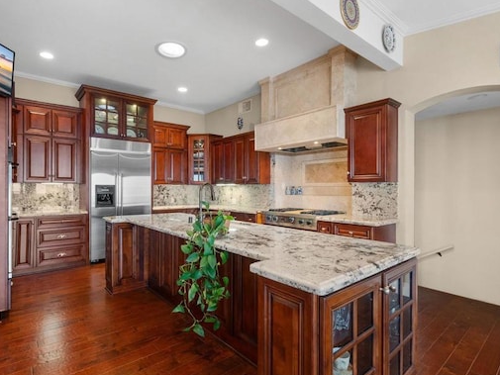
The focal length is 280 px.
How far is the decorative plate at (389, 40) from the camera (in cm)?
305.1
